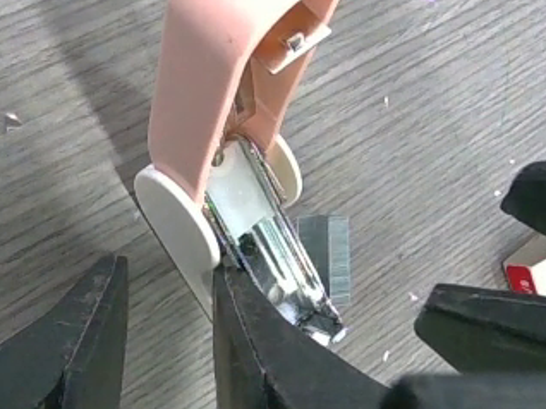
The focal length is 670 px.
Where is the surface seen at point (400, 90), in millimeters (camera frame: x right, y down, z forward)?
(35, -32, 195)

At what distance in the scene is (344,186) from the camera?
18.4 cm

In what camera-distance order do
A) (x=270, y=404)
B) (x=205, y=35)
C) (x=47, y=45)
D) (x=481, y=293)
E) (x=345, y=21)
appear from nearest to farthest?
(x=270, y=404)
(x=205, y=35)
(x=481, y=293)
(x=47, y=45)
(x=345, y=21)

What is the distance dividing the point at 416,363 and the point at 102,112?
0.12 metres

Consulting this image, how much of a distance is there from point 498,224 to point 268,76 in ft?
0.41

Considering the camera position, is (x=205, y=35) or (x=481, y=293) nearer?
(x=205, y=35)

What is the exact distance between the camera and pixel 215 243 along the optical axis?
13.4cm

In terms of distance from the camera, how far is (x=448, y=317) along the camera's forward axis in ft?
0.39

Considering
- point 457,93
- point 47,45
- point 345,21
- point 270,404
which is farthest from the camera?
point 457,93

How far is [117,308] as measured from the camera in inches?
4.84

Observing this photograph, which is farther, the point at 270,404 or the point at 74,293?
the point at 74,293

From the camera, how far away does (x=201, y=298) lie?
149 mm

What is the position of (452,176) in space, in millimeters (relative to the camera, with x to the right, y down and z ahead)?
(52, -8, 206)

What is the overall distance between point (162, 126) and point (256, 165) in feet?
0.09

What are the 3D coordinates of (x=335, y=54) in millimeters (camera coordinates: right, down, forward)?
(16, -40, 182)

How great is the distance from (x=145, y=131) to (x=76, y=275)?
0.119 feet

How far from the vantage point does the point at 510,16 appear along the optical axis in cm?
21.9

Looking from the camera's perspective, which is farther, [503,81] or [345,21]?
[503,81]

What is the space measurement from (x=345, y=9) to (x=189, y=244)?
3.32 inches

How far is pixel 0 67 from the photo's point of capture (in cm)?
13.4

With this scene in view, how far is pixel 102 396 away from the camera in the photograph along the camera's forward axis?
0.335 ft

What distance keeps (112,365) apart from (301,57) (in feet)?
0.20

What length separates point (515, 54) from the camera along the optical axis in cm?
22.0
